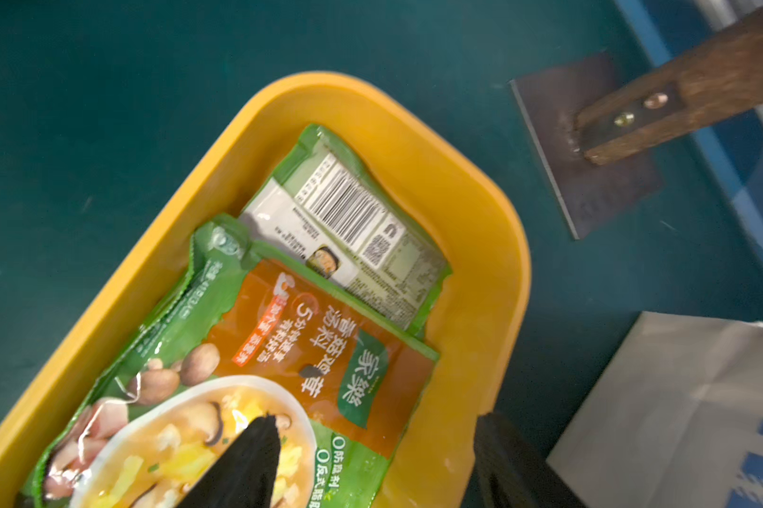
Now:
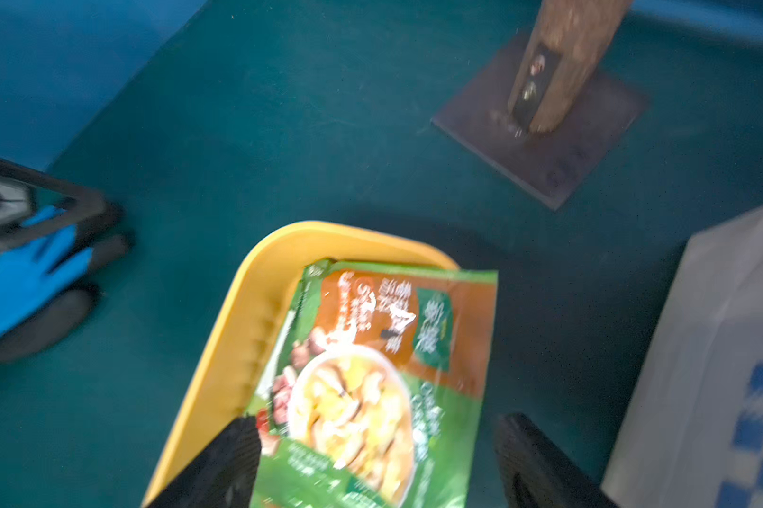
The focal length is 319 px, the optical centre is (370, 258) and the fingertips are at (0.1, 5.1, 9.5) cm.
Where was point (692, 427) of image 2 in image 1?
[670, 480]
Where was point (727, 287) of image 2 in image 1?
[701, 372]
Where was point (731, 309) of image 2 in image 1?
[711, 394]
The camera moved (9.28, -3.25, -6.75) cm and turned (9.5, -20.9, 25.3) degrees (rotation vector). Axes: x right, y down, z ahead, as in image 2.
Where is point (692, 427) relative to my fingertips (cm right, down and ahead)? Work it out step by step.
Match in image 1: (670, 480)
Lens distortion: small
Without the rotation = (670, 480) rotated by (-9.5, 20.9, -25.3) degrees = (1348, 448)
Disparity in x = 1348 - 692 = 656 px
Pixels from centre = 1348 - 370 = 978 px
Depth = (focal length · move right - pixels from centre · move ahead) / disparity = (319 · 9.28 - 978 · (-6.75)) / 656 = (2960.32 - (-6601.5)) / 656 = 9561.82 / 656 = 14.6 cm
Right of the camera ≈ 14.8 cm
Down from the camera ≈ 7.3 cm
Offset = (right, down, depth) - fingertips = (14.8, 7.3, 14.6) - (0.1, 5.1, 9.5) = (14.7, 2.2, 5.1) cm
Between the fingers? no
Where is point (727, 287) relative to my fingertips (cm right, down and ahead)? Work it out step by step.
Match in image 1: (701, 372)
Lens distortion: small
Without the rotation = (701, 372) rotated by (-9.5, 20.9, -25.3) degrees = (1225, 218)
Disparity in x = 1225 - 727 = 498 px
Pixels from centre = 1225 - 370 = 855 px
Depth = (focal length · move right - pixels from centre · move ahead) / disparity = (319 · 9.28 - 855 · (-6.75)) / 498 = (2960.32 - (-5771.25)) / 498 = 8731.57 / 498 = 17.5 cm
Right of the camera = (x - centre x) · depth / focal length = (727 - 370) · 17.5 / 319 = 19.6 cm
Down from the camera = (y - centre y) · depth / focal length = (287 - 258) · 17.5 / 319 = 1.6 cm
Offset = (right, down, depth) - fingertips = (19.6, 1.6, 17.5) - (0.1, 5.1, 9.5) = (19.5, -3.5, 8.0) cm
Between the fingers? no
